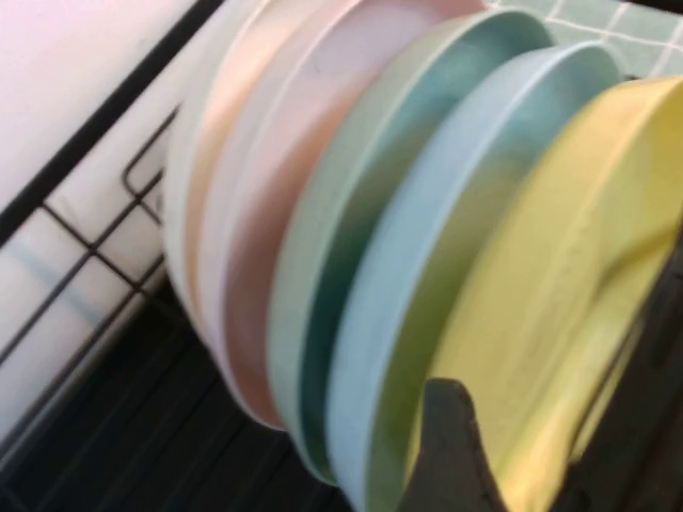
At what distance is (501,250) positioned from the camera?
0.506 feet

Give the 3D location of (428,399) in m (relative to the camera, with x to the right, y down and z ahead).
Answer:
(0.013, 0.022, 0.103)

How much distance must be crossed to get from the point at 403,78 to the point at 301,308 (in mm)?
65

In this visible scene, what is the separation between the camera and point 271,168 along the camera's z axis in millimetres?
178

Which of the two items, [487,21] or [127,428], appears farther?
[127,428]

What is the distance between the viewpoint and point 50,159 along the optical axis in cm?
27.2

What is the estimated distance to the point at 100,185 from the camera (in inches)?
11.67

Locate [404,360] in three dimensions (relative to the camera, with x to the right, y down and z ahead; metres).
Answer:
(0.015, 0.025, 0.162)

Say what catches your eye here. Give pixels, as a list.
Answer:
- yellow plate (566, 277)

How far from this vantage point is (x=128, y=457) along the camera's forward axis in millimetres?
339

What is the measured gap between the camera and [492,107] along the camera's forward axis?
0.527ft

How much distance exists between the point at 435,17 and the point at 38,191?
0.590ft

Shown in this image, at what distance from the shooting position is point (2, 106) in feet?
0.81

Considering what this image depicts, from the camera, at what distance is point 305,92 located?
179 mm

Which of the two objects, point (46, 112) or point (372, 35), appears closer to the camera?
point (372, 35)

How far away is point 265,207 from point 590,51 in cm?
9.8

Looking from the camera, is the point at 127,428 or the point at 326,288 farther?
the point at 127,428

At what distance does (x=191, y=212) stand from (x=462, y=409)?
0.376 feet
